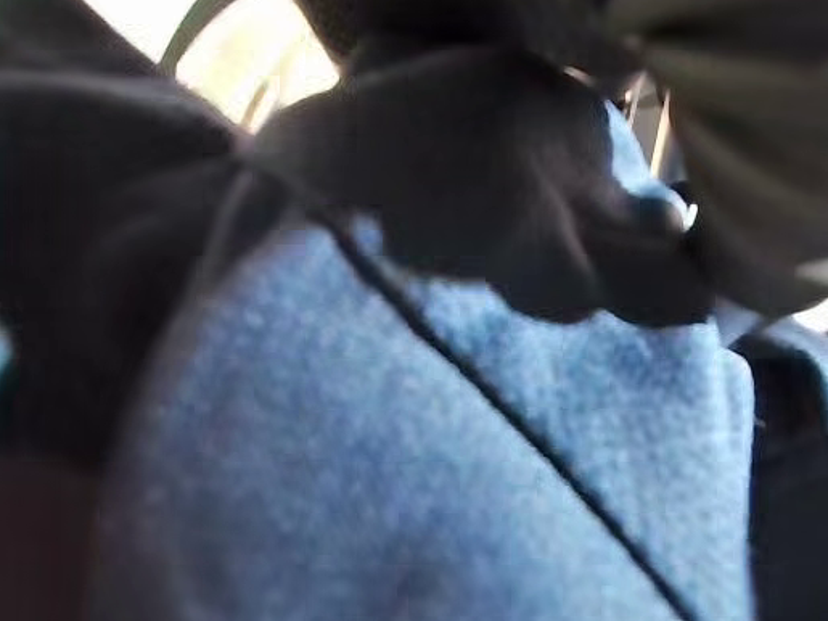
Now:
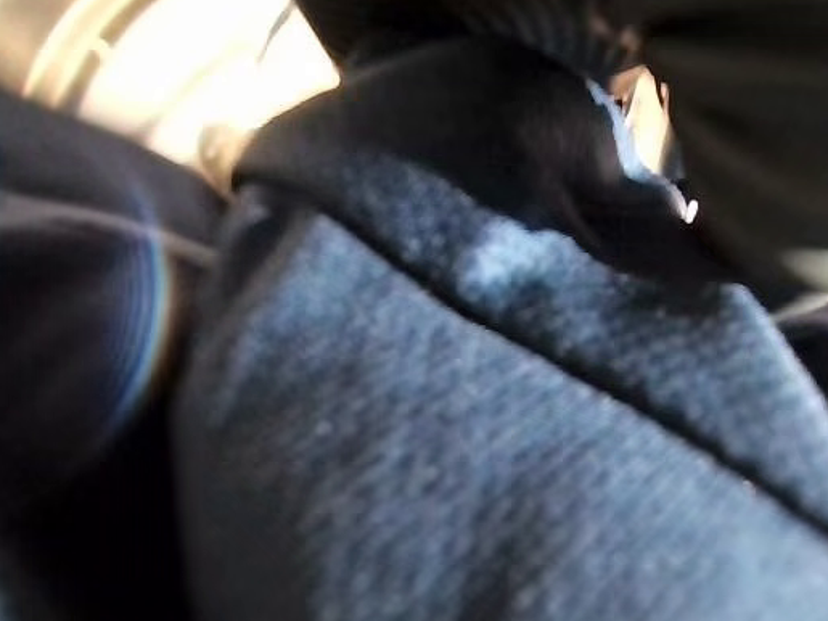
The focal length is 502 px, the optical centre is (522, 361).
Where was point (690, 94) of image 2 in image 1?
on the gripper
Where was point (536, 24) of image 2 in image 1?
on the gripper
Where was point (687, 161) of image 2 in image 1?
on the gripper
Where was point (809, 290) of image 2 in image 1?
on the gripper
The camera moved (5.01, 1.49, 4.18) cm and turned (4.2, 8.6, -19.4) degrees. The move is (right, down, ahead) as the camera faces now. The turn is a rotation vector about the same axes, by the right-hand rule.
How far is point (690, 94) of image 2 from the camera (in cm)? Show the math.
Match in image 1: it moves with the camera, so can't triangulate
Estimated depth ≈ 5.7 cm
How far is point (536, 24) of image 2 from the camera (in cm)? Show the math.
Match in image 1: it moves with the camera, so can't triangulate
Estimated depth ≈ 6.5 cm
